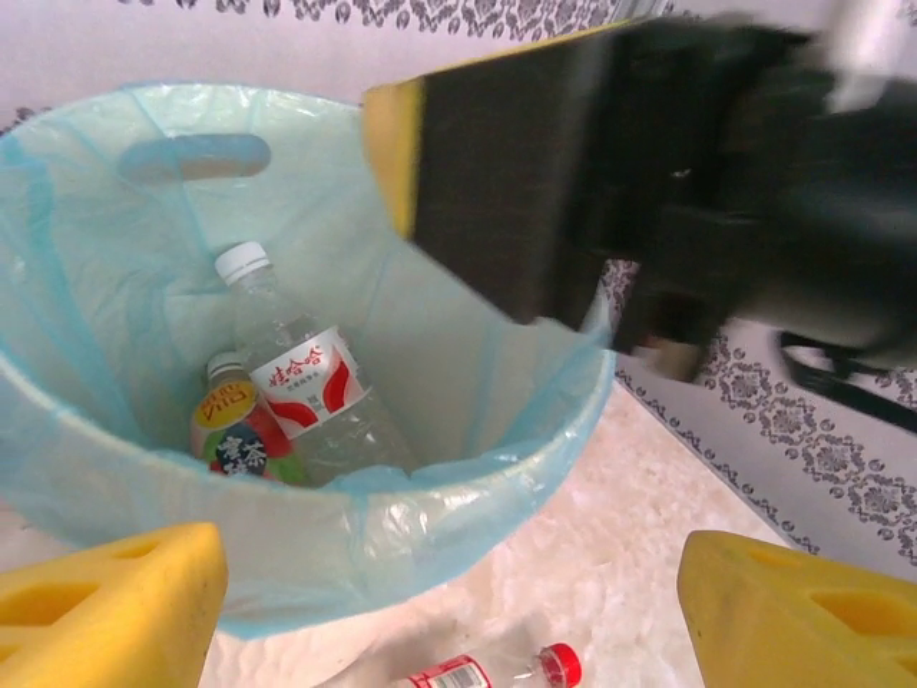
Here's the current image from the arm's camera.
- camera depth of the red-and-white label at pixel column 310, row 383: 34.7 centimetres
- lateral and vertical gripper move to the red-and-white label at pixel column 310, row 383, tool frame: Left 8.8 centimetres, down 9.9 centimetres
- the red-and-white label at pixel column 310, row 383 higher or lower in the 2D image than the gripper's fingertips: Higher
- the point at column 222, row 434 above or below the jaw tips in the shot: Above
